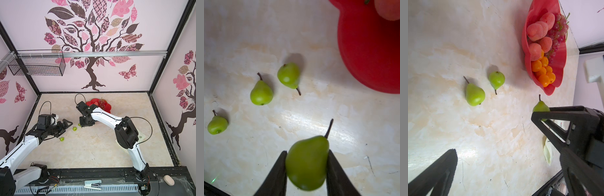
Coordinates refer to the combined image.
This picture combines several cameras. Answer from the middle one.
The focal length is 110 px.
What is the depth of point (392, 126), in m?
0.148
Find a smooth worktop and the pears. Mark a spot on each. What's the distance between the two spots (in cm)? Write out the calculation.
Smooth worktop: at (306, 118), depth ≈ 17.7 cm
Pears: at (261, 93), depth ≈ 15.8 cm
Gap in the image plane ≈ 7.5 cm
Depth gap = 17.7 − 15.8 = 1.9 cm
Total distance = √(gap in the image plane² + depth gap²) = √(7.5² + 1.9²) = 7.7 cm
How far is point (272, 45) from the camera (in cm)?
16.4
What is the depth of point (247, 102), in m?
0.199
